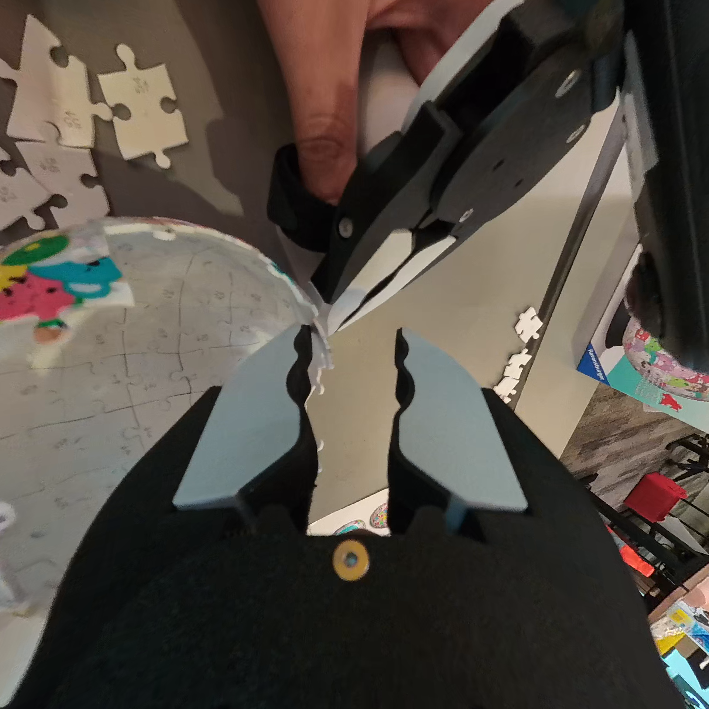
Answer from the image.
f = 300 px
How far apart, point to point, are the box at <652, 368> and the half-built ball at <161, 364>?
Options: 11.1 centimeters | 42.5 centimeters | 21.7 centimeters
42.5 centimeters
In this picture, how far from the camera is the point at <633, 287>?
Options: 8.7 centimeters | 2.8 centimeters | 5.0 centimeters | 15.5 centimeters
8.7 centimeters
Which one is less deep in the scene, the box at <652, 368> or the point at <558, 204>?
Options: the point at <558, 204> | the box at <652, 368>
the point at <558, 204>
